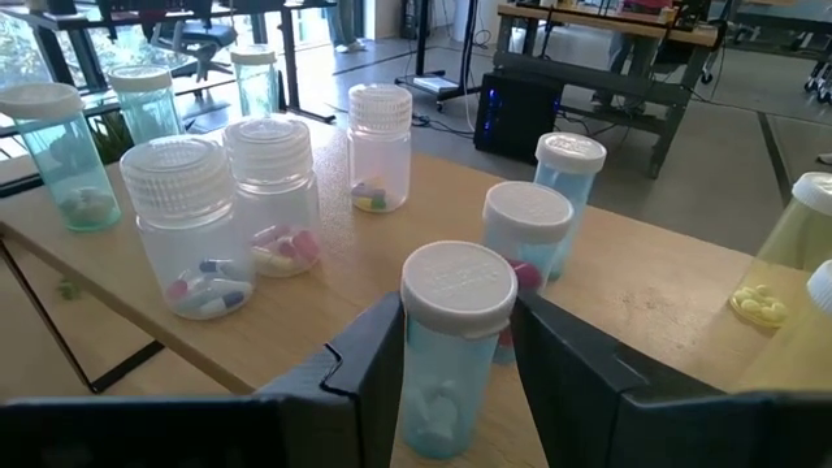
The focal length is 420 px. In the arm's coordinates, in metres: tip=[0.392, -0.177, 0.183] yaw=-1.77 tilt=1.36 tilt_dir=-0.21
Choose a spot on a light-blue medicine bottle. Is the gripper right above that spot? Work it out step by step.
Light-blue medicine bottle: at (449, 351)
Going straight down, the gripper lands at: (464, 306)
Error right in the picture ≈ -0.005 m
Error up in the picture ≈ -0.014 m
Picture right, in the arm's axes = (cos(yaw), sin(yaw)) = (cos(-1.77), sin(-1.77)) = (-0.198, -0.980)
Picture up, in the arm's axes = (-sin(yaw), cos(yaw)) = (0.980, -0.198)
Move = error right × picture right + error up × picture up = -0.005 × (-0.198, -0.980) + (-0.014) × (0.980, -0.198) = (-0.013, 0.008) m
New position = tip + move = (0.392, -0.177) + (-0.013, 0.008) = (0.379, -0.169) m
Distance to move = √((-0.013)² + 0.008²) = 0.015 m
Lined up (within 0.02 m)? 0.015 < 0.02, so yes
